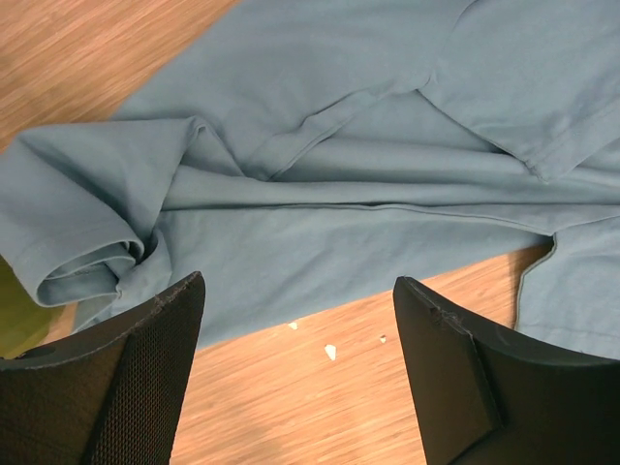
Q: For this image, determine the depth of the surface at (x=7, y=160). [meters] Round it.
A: 0.24 m.
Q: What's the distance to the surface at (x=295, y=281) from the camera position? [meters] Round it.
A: 0.32 m.
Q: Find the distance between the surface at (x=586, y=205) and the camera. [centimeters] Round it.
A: 29 cm.
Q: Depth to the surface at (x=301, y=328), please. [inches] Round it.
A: 13 in.
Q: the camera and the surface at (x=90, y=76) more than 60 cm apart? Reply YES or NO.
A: NO.
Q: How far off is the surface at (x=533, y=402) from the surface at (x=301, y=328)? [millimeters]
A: 278 mm.
